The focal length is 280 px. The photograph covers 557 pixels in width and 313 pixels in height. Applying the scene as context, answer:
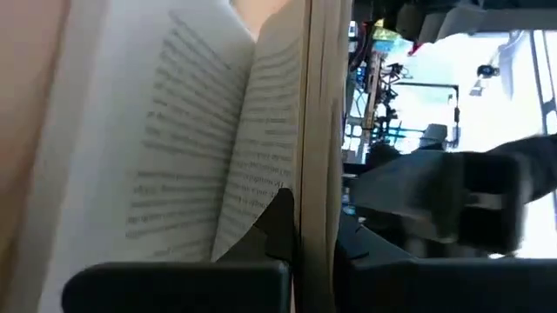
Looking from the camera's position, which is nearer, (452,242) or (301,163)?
(301,163)

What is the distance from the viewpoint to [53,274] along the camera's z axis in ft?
0.27

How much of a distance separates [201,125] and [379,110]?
329.3 centimetres

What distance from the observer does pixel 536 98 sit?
2.55m

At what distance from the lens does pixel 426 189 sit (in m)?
0.19

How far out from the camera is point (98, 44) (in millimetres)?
87

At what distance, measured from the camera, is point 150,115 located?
11.1 cm

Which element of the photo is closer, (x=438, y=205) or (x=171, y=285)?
(x=171, y=285)

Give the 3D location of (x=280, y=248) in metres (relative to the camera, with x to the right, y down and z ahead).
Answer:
(0.001, 0.021, 0.063)

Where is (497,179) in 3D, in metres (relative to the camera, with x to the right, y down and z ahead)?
(0.139, 0.016, 0.176)

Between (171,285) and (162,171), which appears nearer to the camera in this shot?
(171,285)

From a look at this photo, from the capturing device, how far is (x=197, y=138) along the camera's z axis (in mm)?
139

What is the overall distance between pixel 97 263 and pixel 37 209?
30 mm

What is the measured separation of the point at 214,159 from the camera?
154 mm

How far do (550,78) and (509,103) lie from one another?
63.5 cm

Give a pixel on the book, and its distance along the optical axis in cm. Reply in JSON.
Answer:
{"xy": [200, 157], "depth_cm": 14.3}

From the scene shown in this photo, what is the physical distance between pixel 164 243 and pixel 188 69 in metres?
0.08

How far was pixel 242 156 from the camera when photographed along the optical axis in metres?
0.16
